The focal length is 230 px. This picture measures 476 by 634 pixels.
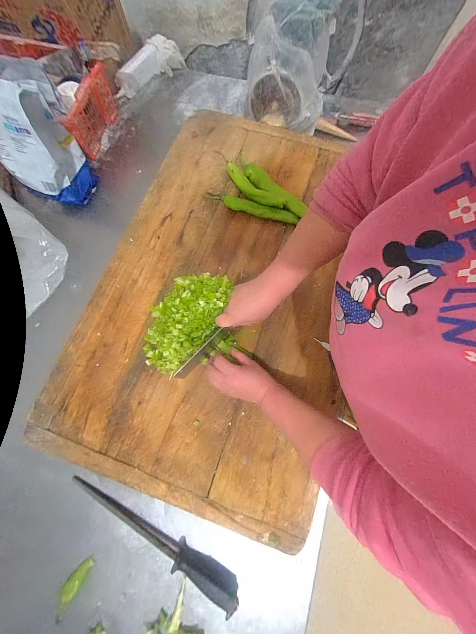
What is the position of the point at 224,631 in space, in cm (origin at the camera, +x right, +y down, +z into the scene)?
(-2.4, 56.6, 40.8)

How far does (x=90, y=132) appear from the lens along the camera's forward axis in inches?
26.16

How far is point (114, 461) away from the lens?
16.70 inches

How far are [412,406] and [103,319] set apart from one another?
0.536 meters

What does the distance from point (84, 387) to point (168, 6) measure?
4.268ft

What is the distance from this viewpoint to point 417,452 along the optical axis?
0.161 m

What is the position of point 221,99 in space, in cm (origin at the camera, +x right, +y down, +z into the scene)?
(-5.5, -70.6, 73.6)

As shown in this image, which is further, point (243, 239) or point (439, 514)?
point (243, 239)

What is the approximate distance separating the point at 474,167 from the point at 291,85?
2.059 feet

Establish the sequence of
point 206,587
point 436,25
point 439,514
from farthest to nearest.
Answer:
point 436,25, point 206,587, point 439,514

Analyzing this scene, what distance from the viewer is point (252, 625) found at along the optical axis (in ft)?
1.370

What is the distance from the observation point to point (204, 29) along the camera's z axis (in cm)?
87.3

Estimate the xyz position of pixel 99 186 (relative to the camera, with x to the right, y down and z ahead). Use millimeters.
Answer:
(-421, -398, 688)

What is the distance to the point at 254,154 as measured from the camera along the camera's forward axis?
57.9cm

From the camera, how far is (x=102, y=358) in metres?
0.471

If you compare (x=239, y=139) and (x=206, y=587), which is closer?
(x=206, y=587)

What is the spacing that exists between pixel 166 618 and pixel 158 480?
24.9cm

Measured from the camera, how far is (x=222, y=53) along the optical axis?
907 mm

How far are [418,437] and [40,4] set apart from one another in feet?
3.733

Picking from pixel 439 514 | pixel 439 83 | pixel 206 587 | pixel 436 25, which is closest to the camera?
pixel 439 514

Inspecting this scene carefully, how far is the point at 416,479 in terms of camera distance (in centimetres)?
15.6

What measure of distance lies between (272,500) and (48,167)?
87.6 cm

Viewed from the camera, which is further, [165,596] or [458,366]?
[165,596]
